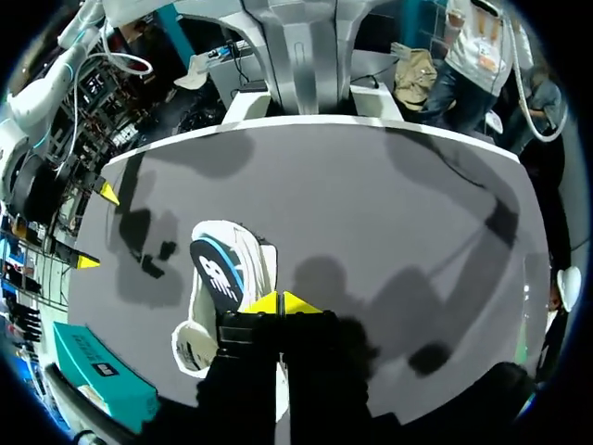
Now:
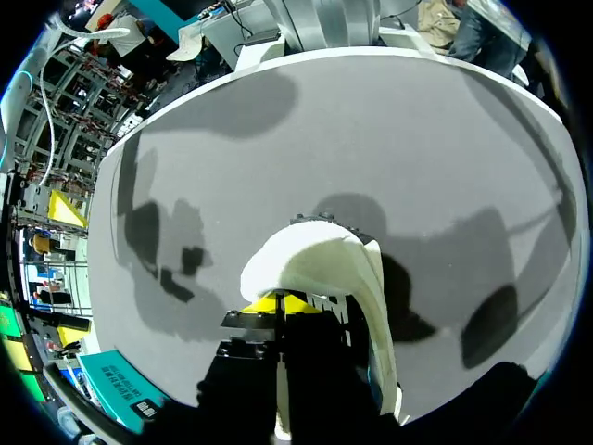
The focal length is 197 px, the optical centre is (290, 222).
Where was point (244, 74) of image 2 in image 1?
[227, 129]
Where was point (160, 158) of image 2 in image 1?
[157, 179]
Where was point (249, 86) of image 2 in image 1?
[225, 141]
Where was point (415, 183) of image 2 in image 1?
[308, 214]
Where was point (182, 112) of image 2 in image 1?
[178, 148]
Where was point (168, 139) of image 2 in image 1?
[165, 166]
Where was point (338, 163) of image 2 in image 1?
[262, 200]
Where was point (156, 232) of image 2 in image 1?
[145, 229]
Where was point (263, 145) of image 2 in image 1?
[223, 184]
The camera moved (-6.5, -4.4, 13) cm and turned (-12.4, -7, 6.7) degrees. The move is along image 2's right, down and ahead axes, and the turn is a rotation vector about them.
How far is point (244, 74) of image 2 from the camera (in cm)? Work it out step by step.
Same point in image 1: (227, 129)
Lens distortion: too large to triangulate
Depth by eye ≈ 27.0 cm
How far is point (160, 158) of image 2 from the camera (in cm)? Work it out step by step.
Same point in image 1: (157, 179)
Lens distortion: too large to triangulate
Depth by eye ≈ 29.3 cm
